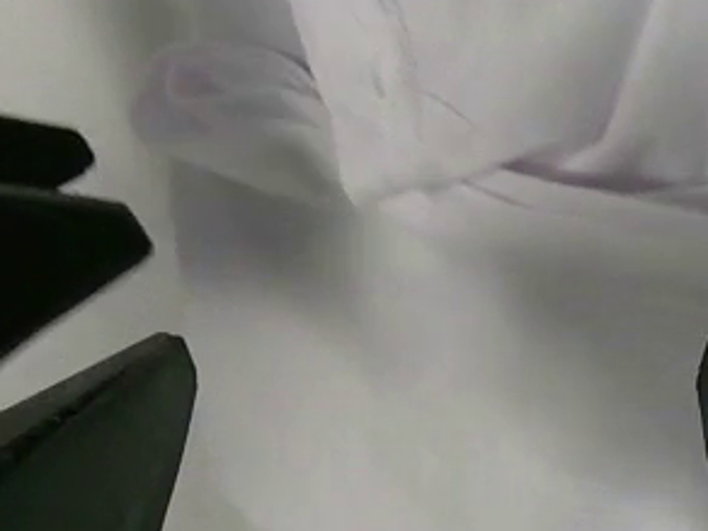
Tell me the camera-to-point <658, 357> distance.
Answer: Roughly 21.3 cm from the viewpoint.
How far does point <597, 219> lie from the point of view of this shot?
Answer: About 21.4 cm from the camera.
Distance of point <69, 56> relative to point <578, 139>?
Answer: 23.8 cm
